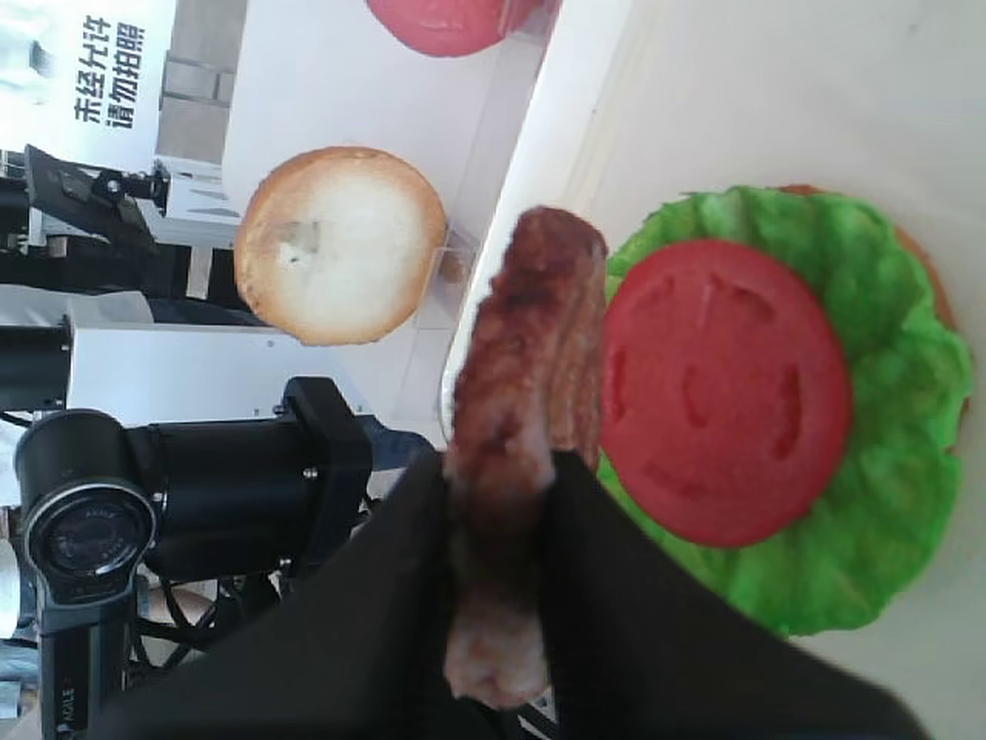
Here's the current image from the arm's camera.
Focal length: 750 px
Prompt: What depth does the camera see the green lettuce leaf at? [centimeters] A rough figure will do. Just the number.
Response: 17

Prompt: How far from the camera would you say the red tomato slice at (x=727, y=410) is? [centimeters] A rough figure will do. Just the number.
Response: 20

